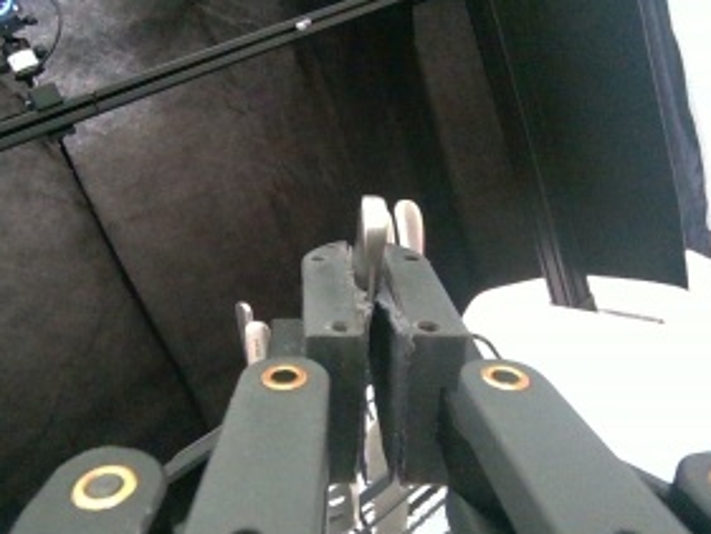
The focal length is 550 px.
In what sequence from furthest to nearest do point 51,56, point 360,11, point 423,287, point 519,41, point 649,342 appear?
point 519,41 → point 360,11 → point 51,56 → point 649,342 → point 423,287

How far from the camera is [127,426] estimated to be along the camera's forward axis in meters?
1.093

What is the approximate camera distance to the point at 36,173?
971 millimetres

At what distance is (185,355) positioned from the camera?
1153 mm

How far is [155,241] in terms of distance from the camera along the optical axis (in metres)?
1.099

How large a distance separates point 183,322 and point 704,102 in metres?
1.546

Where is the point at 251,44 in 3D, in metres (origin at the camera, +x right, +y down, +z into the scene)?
(-0.204, -0.438, 1.058)

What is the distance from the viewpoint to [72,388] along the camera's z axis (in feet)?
3.357

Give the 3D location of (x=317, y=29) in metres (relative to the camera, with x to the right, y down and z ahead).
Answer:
(-0.079, -0.489, 1.116)

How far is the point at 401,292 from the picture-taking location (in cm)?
9.2

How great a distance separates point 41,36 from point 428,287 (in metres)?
1.105

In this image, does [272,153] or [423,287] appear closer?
[423,287]

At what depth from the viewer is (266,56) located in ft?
3.747

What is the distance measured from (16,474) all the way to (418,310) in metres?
1.158

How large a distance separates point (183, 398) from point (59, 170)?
1.736 feet

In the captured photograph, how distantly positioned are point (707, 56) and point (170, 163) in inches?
57.34

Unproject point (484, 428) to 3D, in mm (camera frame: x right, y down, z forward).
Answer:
(15, 18, 64)

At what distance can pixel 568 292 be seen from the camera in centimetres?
154.2

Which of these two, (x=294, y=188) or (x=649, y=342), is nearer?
(x=649, y=342)

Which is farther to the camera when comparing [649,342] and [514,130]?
[514,130]

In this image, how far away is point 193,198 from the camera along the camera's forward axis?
44.13 inches

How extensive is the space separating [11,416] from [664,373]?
1030mm

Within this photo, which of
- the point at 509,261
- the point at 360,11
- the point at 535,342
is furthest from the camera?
the point at 509,261
